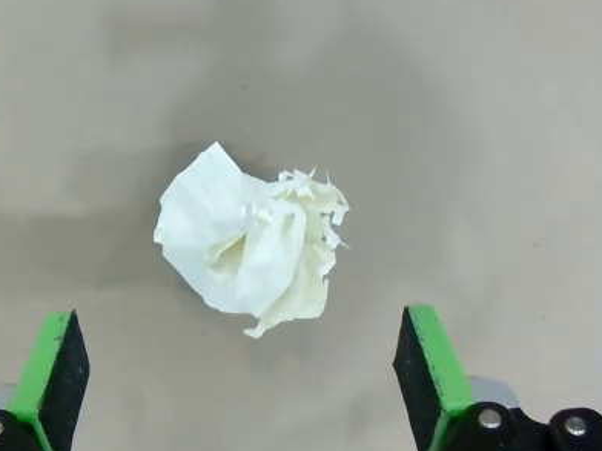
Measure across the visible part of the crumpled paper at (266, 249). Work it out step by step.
True size ~ 5.6 cm
Endpoints: (159, 216), (331, 270)
Size in the image = sqrt((331 - 159)**2 + (270 - 216)**2) = 180 px
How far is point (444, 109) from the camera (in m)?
0.19
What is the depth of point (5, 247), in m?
0.20
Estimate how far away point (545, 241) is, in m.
0.21
